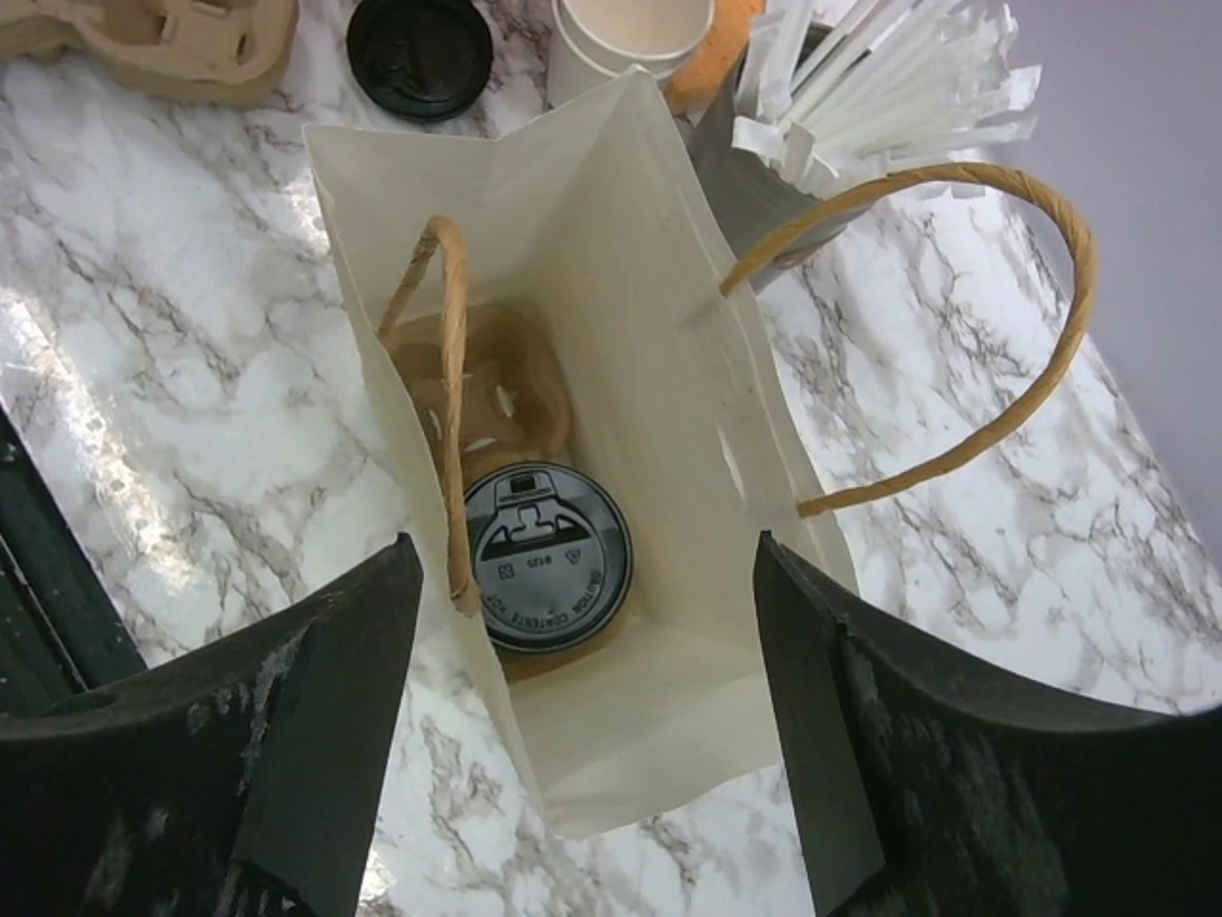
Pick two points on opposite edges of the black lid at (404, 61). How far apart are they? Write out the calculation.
Physical size ≈ 9.0 cm
Endpoints: (350, 61), (491, 61)
Apparent size = 491 - 350 = 141 px
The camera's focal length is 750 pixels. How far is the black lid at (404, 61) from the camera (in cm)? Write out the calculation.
Depth = focal length * physical size / apparent size = 750 * 9.0 / 141 = 47.9 cm
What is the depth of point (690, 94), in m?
0.522
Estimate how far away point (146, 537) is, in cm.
42.5
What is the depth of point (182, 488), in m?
0.434
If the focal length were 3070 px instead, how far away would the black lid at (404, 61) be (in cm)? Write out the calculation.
Depth = focal length * physical size / apparent size = 3070 * 9.0 / 141 = 196.0 cm
